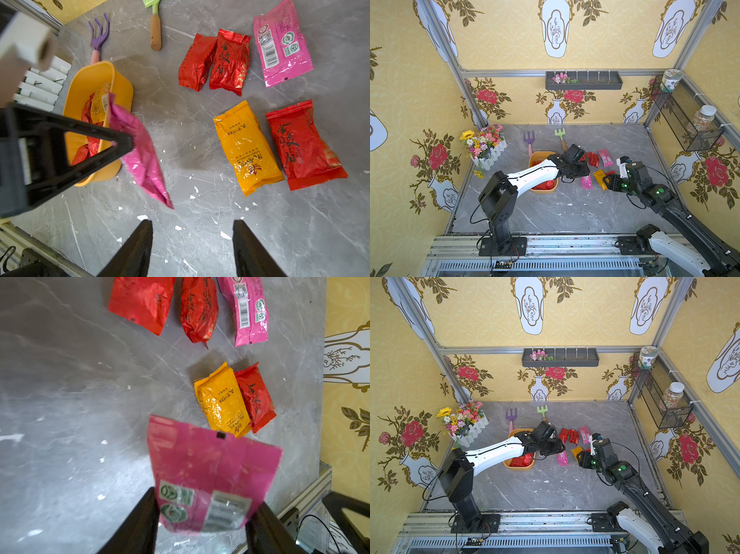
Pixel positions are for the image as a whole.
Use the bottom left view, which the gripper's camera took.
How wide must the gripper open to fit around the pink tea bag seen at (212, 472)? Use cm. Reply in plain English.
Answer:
The pink tea bag seen at (212, 472) has a width of 4.8 cm.
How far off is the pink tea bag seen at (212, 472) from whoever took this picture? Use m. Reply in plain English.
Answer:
The distance between the lens and the pink tea bag seen at (212, 472) is 0.067 m.
